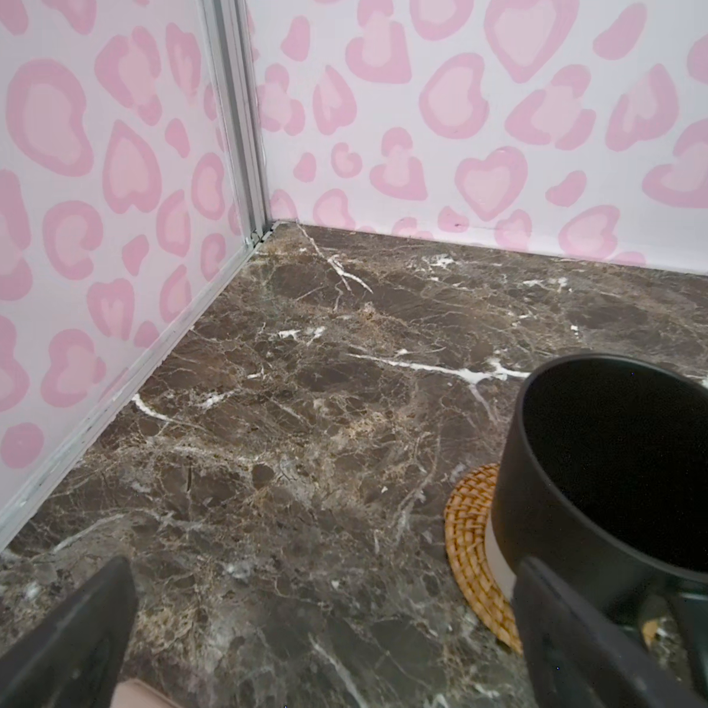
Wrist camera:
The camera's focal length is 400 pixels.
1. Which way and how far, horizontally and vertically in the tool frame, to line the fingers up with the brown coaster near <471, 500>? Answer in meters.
Go 0.093 metres right and 0.095 metres down.
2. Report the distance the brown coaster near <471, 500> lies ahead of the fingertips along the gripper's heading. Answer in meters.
0.115 metres in the pointing direction.
